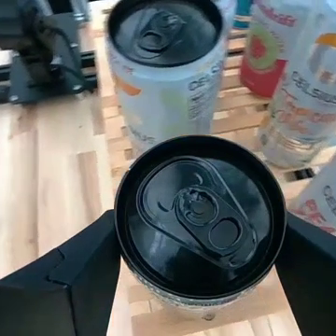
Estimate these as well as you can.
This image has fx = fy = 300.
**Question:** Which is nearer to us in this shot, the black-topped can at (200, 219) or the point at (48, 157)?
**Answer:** the black-topped can at (200, 219)

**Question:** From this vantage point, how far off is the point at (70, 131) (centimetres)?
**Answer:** approximately 49.8 cm

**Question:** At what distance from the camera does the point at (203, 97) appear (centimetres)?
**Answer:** approximately 14.9 cm

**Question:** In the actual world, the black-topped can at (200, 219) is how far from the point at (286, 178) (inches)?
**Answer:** approximately 7.8 in

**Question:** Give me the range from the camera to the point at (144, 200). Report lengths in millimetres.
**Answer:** approximately 97 mm

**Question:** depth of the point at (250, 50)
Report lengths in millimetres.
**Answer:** approximately 280 mm

